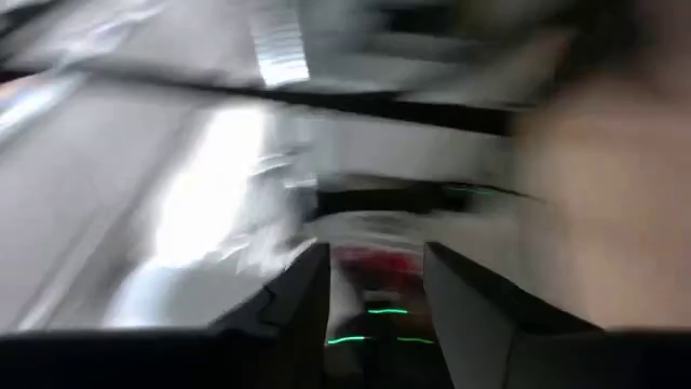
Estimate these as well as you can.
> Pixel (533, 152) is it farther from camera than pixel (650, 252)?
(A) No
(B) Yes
(B)
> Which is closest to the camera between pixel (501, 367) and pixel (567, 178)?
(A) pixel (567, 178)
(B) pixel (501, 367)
(B)
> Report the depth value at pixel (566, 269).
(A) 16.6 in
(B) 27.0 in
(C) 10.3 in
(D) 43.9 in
(A)
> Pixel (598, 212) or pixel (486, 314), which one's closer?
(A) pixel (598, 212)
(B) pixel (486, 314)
(B)
